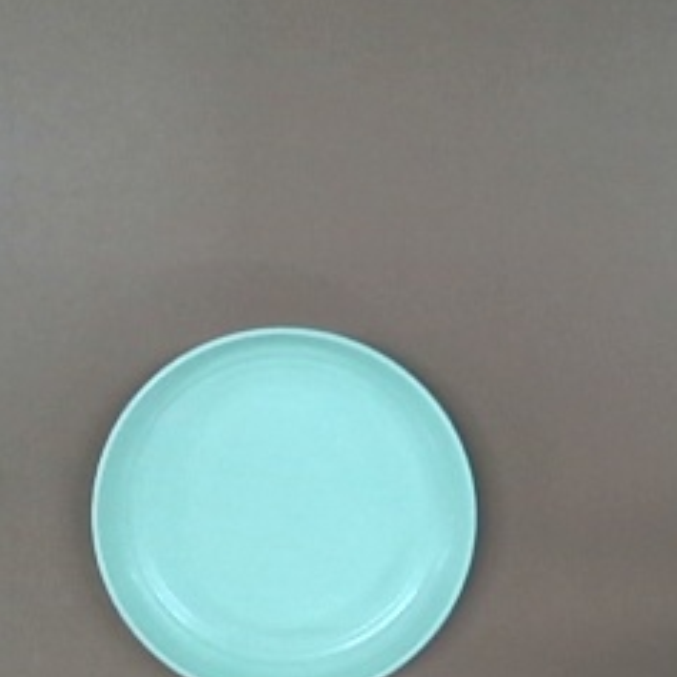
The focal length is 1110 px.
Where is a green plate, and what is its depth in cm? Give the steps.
Location: (287, 484)
Endpoints: (92, 517), (475, 517)
Apparent span = 475 − 92 = 383 px
Real span ≈ 19.8 cm
Distance = focal length × real span ÷ apparent span = 1110 × 19.8 ÷ 383 = 57.4 cm
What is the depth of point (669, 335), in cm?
58.5
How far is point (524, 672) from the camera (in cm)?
61.3
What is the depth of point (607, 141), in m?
0.57
